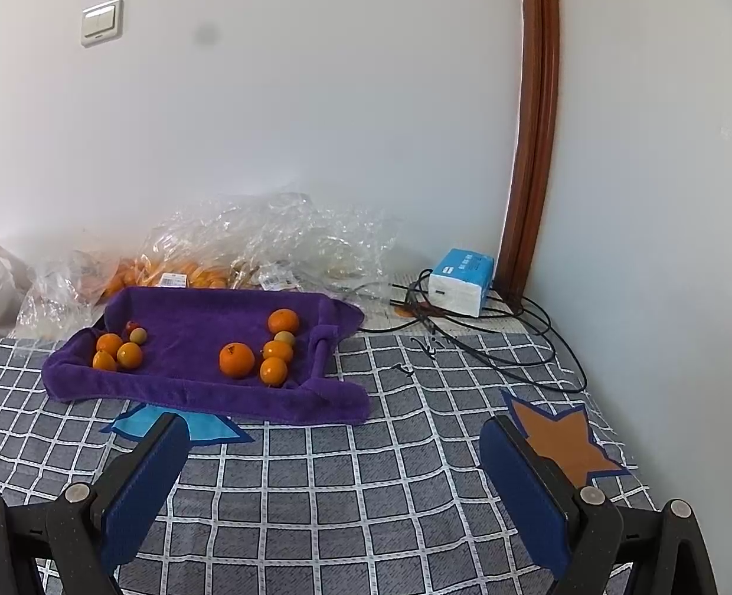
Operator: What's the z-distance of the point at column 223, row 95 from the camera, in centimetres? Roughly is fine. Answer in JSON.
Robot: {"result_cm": 51}
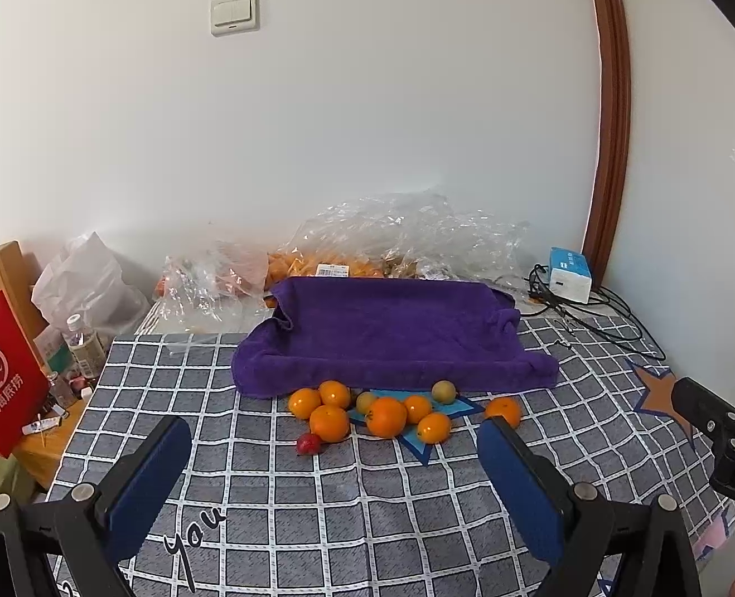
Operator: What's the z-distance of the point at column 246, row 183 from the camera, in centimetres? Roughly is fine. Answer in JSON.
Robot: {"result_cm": 59}
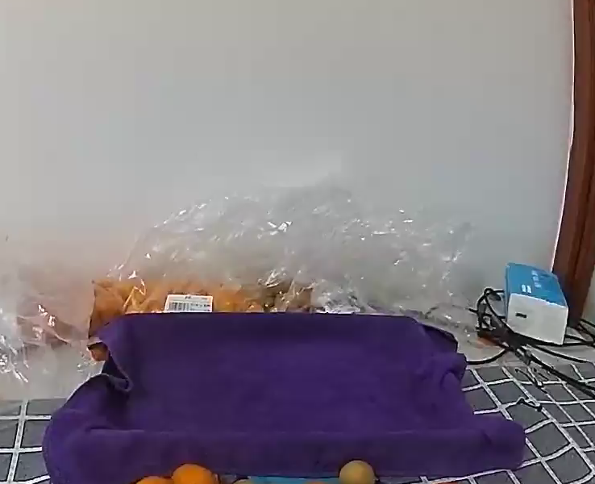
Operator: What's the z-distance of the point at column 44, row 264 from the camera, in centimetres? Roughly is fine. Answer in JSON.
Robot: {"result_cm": 61}
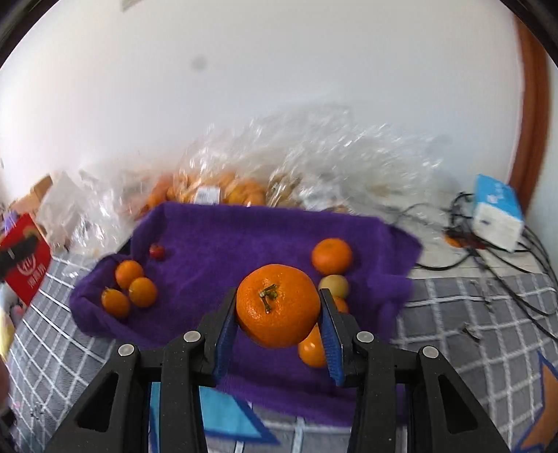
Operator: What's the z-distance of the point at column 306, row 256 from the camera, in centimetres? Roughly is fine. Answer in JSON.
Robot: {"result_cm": 25}
